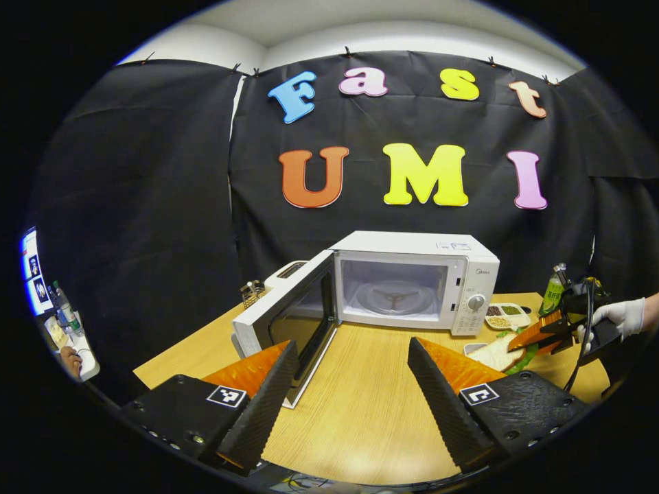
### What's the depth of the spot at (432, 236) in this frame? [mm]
639 millimeters

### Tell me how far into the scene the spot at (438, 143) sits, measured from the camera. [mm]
747 millimeters

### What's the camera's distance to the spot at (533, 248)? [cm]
65 centimeters

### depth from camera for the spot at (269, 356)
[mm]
121 millimeters

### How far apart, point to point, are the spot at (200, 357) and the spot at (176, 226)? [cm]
64 centimeters

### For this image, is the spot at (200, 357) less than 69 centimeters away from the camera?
yes

